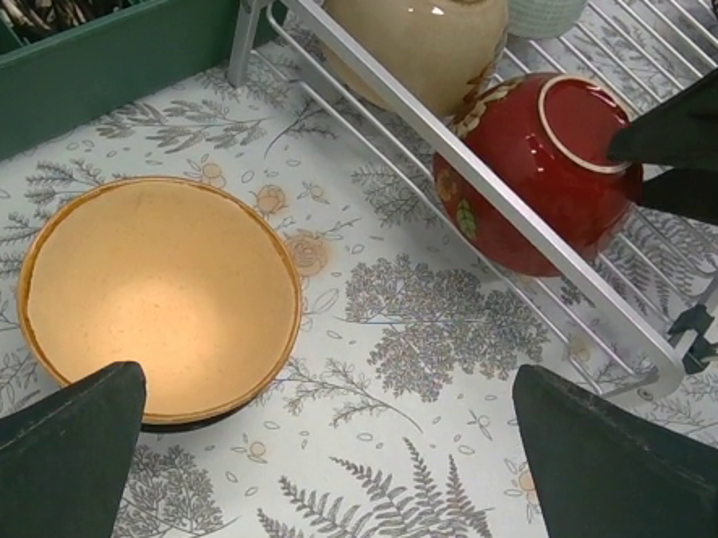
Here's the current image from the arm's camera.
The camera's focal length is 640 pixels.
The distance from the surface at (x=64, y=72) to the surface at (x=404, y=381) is 24.1 cm.
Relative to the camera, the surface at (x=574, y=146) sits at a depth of 31.5 cm.
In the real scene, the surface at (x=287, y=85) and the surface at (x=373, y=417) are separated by 21.9 cm, point to point.
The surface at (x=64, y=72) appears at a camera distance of 31.4 cm.
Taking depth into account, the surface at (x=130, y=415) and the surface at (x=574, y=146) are 25.3 cm apart.
